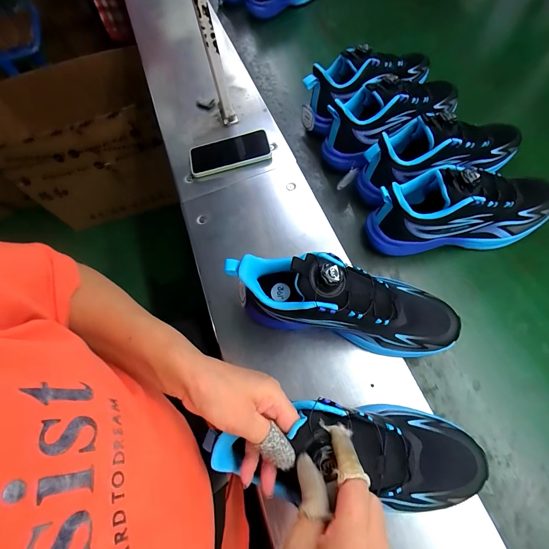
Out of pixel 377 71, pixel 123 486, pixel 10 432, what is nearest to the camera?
pixel 10 432

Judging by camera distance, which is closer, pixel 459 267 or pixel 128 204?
pixel 459 267

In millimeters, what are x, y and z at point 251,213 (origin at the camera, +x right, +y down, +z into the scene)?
(-42, -109, 505)

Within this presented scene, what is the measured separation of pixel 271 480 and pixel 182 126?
0.677 metres

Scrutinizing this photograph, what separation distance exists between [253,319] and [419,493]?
0.877 feet

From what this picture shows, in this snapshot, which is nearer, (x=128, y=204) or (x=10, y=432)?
(x=10, y=432)

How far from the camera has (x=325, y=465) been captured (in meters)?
0.248

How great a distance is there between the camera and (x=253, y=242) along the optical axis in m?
0.487

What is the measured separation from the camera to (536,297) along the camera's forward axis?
441mm

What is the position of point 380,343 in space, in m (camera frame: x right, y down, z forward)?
(0.133, 0.087, 0.372)

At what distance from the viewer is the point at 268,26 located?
754 millimetres

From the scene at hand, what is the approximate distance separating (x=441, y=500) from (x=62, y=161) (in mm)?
1431

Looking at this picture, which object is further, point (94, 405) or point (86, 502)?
point (94, 405)

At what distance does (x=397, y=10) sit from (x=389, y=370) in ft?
4.219

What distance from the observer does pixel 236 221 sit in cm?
50.1

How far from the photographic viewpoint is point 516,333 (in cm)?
42.4

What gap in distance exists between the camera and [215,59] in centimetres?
49.4

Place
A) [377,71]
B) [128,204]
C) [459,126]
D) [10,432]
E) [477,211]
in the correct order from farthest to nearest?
[128,204], [377,71], [459,126], [477,211], [10,432]

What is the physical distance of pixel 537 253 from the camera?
462mm

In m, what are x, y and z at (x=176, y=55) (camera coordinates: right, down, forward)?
(-0.295, -0.657, 0.821)

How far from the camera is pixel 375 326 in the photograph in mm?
342

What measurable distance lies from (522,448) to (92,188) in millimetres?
1527

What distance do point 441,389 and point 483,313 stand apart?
0.131m
